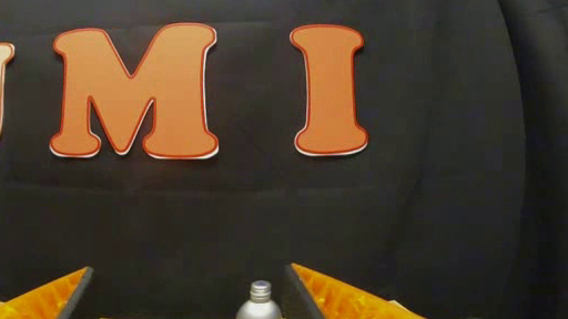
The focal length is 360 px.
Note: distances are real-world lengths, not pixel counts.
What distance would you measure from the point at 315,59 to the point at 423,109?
0.959 ft

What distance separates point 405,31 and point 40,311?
927 millimetres

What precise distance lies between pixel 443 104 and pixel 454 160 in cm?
15.3

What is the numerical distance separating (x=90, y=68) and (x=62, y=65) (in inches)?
3.12

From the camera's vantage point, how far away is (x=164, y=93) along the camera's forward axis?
0.719 meters

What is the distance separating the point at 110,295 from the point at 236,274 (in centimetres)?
29.5

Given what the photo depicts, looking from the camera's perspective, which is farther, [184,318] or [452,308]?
[452,308]

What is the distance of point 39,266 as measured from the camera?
2.296 feet

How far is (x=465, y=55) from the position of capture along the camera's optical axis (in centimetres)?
83.8

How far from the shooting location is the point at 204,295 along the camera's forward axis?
2.405 ft

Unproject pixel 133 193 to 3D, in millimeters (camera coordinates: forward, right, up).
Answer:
(716, -310, -87)

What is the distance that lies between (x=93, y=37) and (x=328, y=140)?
59.2 centimetres

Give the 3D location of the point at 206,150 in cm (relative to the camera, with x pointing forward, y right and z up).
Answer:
(73.0, -15.6, 2.1)

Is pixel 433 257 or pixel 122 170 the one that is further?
pixel 433 257

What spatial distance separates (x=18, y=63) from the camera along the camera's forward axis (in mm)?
684

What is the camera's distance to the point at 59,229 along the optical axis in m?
0.700

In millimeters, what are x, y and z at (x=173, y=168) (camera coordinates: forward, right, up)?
(726, -225, -25)

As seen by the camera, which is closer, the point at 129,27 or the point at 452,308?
the point at 129,27

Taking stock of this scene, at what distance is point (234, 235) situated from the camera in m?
0.742

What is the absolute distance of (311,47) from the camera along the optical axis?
0.774 meters

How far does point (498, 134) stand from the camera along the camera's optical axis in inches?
32.89
